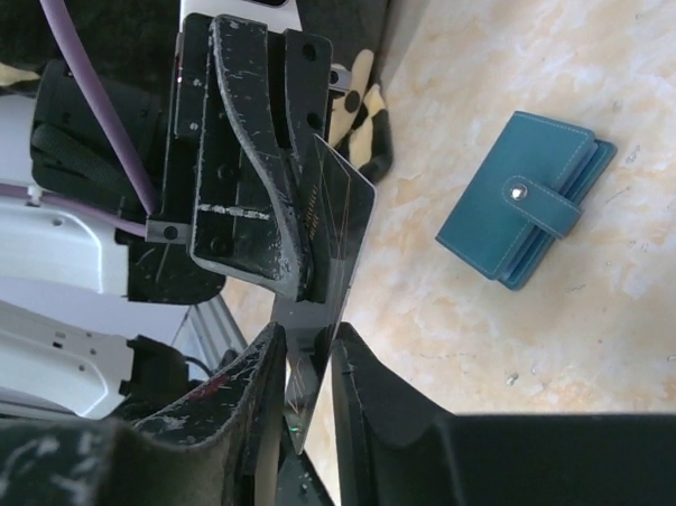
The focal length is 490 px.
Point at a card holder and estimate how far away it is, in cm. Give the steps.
Pixel: (516, 212)
Endpoints: (479, 271), (571, 125)
Apparent size = √((571 − 479)² + (271 − 125)²) = 173 px
Real size ≈ 10.3 cm
Depth = focal length × real size / apparent size = 490 × 10.3 / 173 = 29.2 cm
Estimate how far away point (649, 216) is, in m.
0.254
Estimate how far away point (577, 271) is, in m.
0.277
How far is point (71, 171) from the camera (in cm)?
26.9
